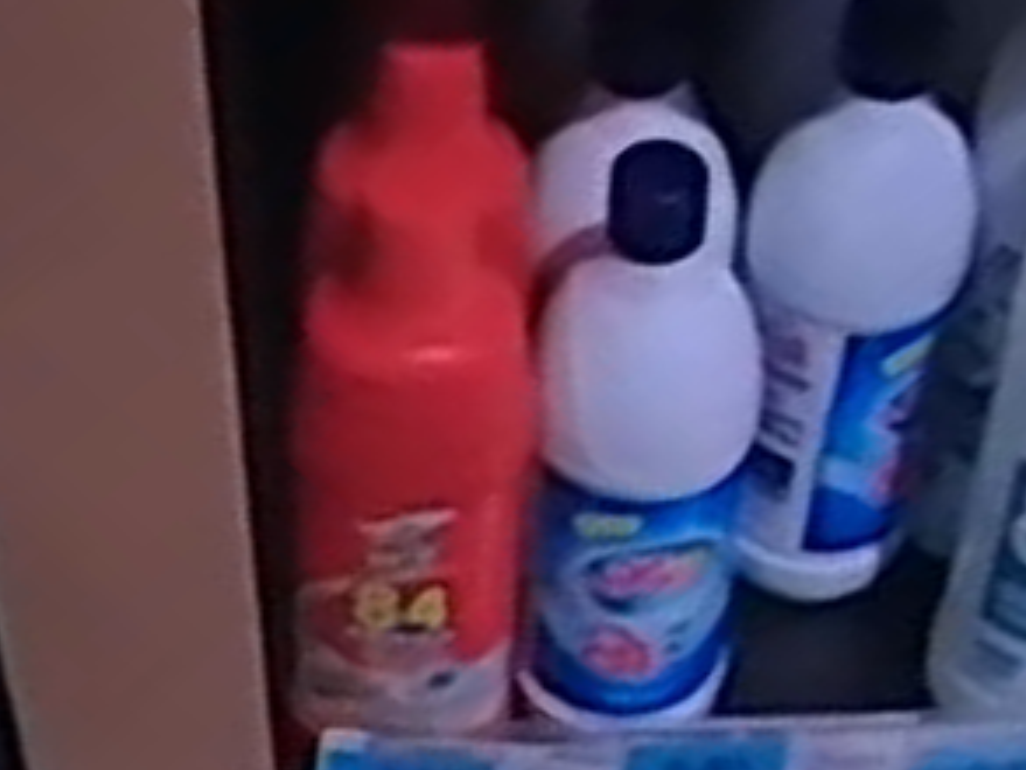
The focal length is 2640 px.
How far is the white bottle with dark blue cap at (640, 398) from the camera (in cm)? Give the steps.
Edges: (662, 138), (633, 729)
Real span: about 17.1 cm
Apparent span = sqrt((662 - 633)^2 + (729 - 138)^2) = 592 px
Depth = focal length * real span / apparent span = 2640 * 17.1 / 592 = 76.3 cm
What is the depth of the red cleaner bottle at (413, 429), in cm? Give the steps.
Edges: (413, 45), (413, 735)
Real span: about 19.7 cm
Apparent span = 735 - 45 = 690 px
Depth = focal length * real span / apparent span = 2640 * 19.7 / 690 = 75.4 cm
